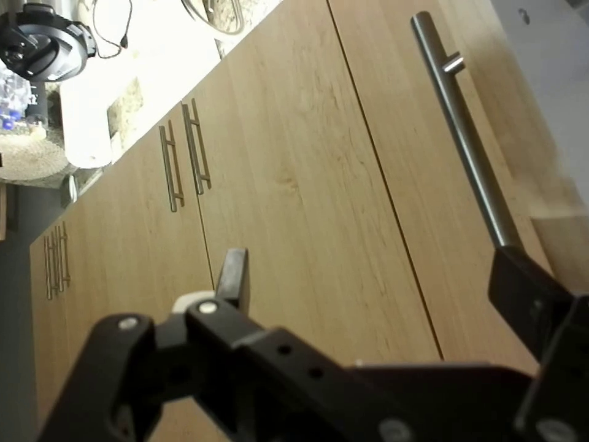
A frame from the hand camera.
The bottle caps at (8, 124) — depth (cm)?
155.9 cm
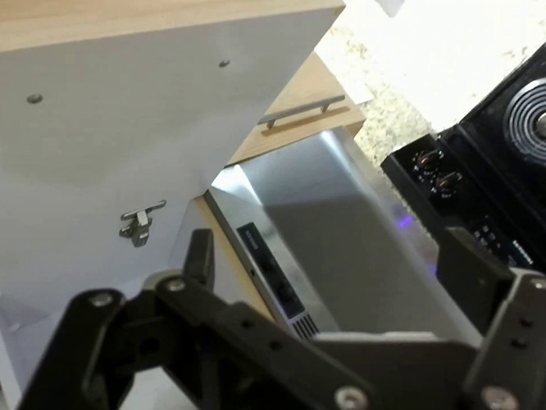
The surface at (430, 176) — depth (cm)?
111.8 cm
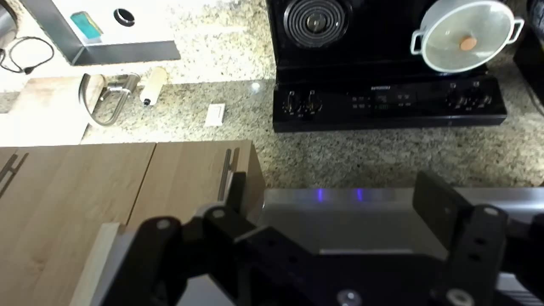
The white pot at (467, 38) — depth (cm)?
95.6 cm
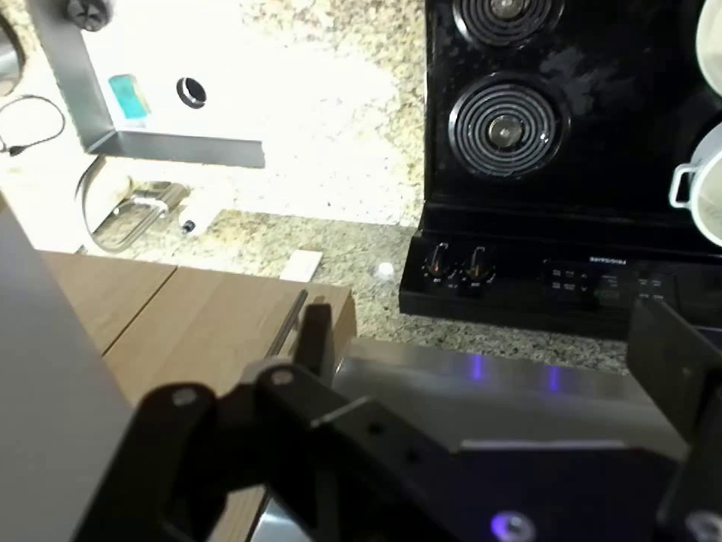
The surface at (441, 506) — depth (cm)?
7.2 cm
